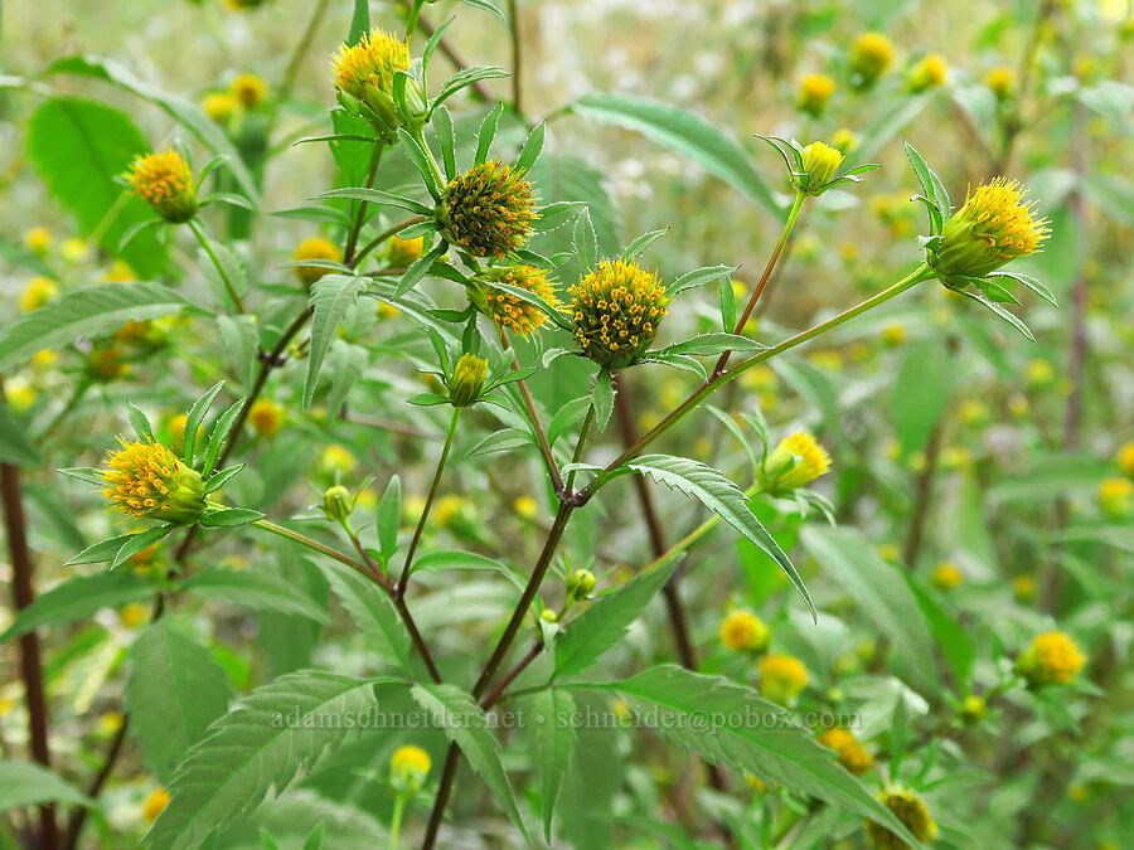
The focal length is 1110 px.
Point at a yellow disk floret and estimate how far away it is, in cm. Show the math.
Pixel: (989, 232)
Opposite edges: (936, 271), (1032, 203)
Apparent span = √((1032 - 936)² + (271 - 203)²) = 118 px
Physical span ≈ 1.7 cm
Distance = focal length · physical span / apparent span = 1110 · 1.7 / 118 = 16.0 cm
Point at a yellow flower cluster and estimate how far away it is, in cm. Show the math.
Pixel: (618, 312)
Opposite edges: (601, 364), (634, 262)
Apparent span = √((634 - 601)² + (364 - 262)²) = 107 px
Physical span ≈ 1.5 cm
Distance = focal length · physical span / apparent span = 1110 · 1.5 / 107 = 15.6 cm
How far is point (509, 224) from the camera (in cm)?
15.1
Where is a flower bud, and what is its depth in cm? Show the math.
Pixel: (165, 185)
Opposite edges: (141, 156), (192, 217)
Apparent span = √((192 - 141)² + (217 - 156)²) = 80 px
Physical span ≈ 1.3 cm
Distance = focal length · physical span / apparent span = 1110 · 1.3 / 80 = 18.0 cm
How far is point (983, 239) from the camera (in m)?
0.155
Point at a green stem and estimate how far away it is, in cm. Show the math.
Pixel: (747, 364)
Opposite edges: (578, 495), (924, 263)
Apparent span = √((924 - 578)² + (495 - 263)²) = 417 px
Physical span ≈ 5.8 cm
Distance = focal length · physical span / apparent span = 1110 · 5.8 / 417 = 15.4 cm
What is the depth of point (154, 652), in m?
0.199
